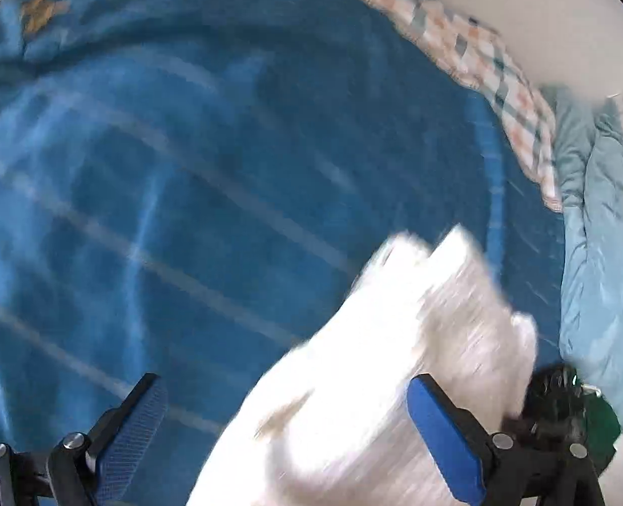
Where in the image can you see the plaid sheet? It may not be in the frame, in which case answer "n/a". x=474, y=56
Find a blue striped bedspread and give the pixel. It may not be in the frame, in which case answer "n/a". x=132, y=196
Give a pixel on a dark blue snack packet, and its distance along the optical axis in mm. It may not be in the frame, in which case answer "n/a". n/a
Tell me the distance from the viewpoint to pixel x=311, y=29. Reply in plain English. 279 millimetres.
